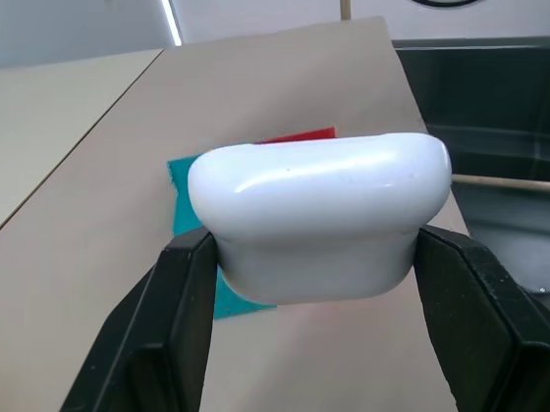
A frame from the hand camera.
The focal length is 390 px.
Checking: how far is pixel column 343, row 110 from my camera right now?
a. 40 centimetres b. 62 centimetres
a
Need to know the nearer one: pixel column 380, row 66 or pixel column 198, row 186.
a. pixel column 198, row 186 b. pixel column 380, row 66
a
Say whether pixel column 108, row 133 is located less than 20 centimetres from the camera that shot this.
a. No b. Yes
a
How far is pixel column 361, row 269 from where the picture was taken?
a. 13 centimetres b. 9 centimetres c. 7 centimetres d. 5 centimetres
b
